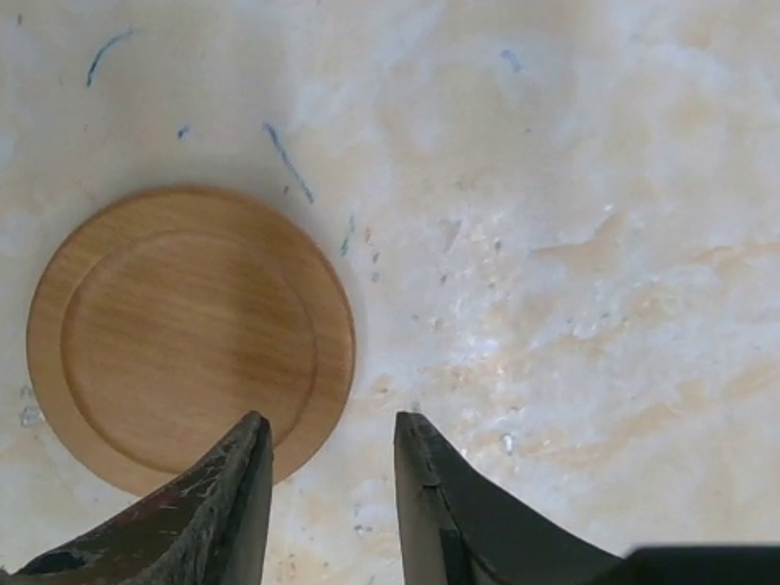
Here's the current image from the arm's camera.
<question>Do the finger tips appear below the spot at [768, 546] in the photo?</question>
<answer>No.</answer>
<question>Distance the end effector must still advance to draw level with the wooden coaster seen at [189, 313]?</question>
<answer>Roughly 47 millimetres ahead of the tips.</answer>
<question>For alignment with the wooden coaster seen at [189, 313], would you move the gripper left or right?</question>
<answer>Should be left.</answer>
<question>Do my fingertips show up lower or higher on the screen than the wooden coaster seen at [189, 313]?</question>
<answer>In the picture, the fingertips appear lower than the wooden coaster seen at [189, 313].</answer>
